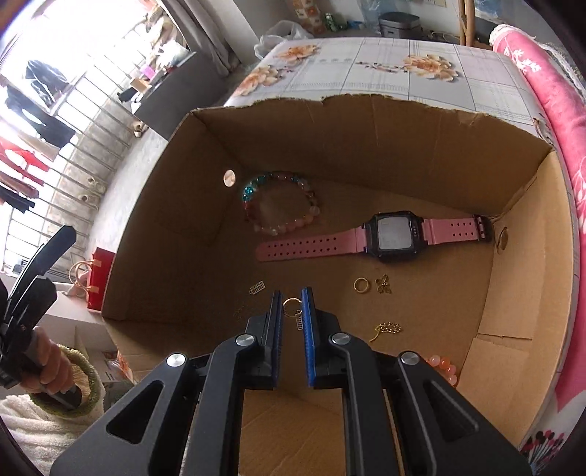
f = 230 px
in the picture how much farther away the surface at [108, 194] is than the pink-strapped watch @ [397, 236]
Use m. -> 1.486
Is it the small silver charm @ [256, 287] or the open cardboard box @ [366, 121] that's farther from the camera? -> small silver charm
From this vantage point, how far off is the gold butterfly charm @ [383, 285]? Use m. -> 0.177
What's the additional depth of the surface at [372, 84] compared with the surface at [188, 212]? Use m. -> 0.038
